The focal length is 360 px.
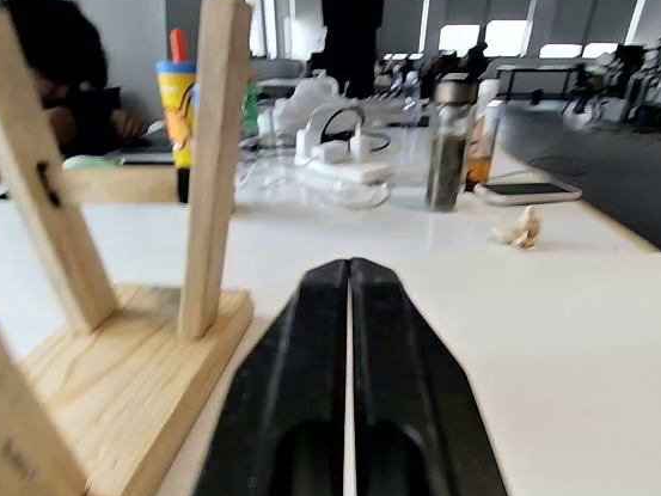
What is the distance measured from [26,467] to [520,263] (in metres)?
0.435

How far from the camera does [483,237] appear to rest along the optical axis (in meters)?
0.479

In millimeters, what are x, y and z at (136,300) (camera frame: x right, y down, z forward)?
(-159, 43, 301)

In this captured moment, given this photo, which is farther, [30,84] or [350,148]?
[350,148]

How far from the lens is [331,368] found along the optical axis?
0.201ft

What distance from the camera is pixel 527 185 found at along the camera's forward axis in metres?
0.624

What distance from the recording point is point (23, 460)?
0.131m

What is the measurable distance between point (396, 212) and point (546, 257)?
0.746 feet

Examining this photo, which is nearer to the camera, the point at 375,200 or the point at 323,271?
the point at 323,271

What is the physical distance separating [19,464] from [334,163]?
0.672 metres

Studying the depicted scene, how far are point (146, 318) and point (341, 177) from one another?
0.487 meters

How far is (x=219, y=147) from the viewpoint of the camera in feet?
0.644

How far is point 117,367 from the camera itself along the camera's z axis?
23.7 centimetres

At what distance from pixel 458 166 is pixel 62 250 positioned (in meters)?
0.489

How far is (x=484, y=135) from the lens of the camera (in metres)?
0.616

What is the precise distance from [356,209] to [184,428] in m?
0.429

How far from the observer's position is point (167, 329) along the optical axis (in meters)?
0.268

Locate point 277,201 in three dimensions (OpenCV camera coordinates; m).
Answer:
(-0.091, -0.081, 0.634)

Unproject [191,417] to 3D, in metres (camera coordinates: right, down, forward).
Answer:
(-0.087, 0.106, 0.227)

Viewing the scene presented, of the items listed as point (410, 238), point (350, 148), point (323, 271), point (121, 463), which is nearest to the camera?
point (323, 271)

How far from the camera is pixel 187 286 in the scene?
23.3 centimetres

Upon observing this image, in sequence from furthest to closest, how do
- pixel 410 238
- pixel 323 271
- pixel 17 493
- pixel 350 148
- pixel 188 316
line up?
pixel 350 148 > pixel 410 238 > pixel 188 316 > pixel 17 493 > pixel 323 271

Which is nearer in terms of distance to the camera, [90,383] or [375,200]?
[90,383]
